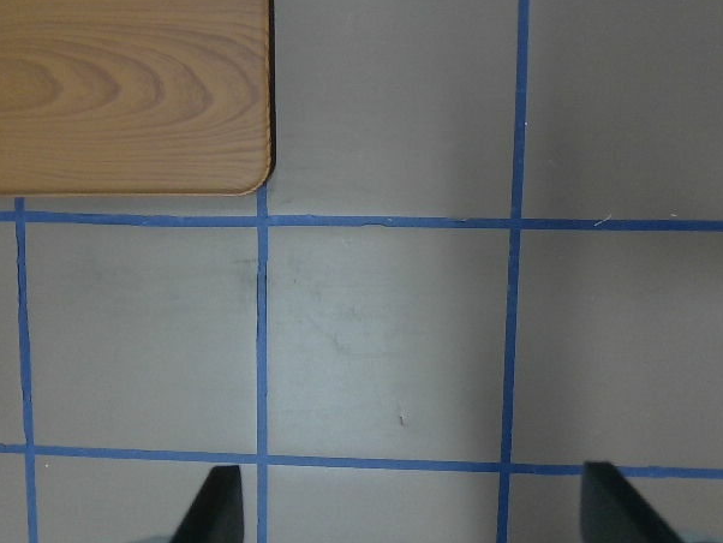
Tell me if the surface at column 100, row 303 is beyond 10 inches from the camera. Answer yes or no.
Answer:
Yes
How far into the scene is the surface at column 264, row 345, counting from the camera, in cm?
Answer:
Approx. 54.5 centimetres
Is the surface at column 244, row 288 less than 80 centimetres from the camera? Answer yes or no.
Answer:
Yes
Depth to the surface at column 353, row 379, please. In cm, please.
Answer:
Approx. 54.2 centimetres
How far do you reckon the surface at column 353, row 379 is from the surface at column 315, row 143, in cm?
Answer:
Approx. 22.9 centimetres
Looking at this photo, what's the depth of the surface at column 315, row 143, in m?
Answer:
Approx. 0.526 metres
